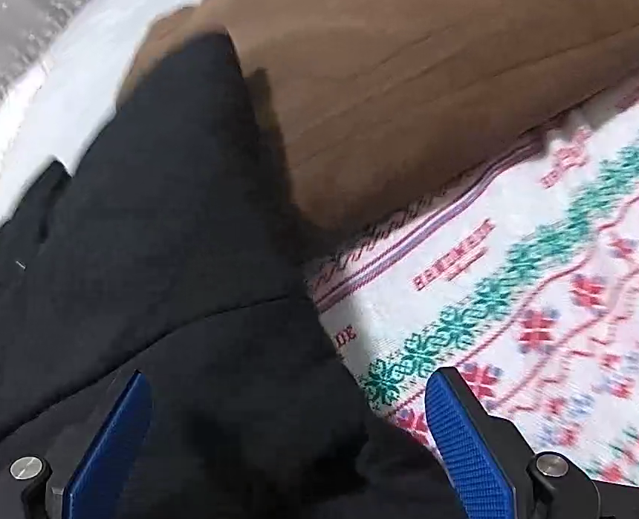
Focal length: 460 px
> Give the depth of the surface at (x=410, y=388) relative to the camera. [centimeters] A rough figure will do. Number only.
17
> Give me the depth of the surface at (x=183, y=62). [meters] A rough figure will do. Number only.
0.22
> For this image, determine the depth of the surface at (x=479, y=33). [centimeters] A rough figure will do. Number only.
19
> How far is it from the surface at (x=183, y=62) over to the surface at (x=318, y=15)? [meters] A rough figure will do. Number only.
0.09
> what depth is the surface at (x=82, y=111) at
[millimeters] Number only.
546
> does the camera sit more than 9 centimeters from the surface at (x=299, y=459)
yep
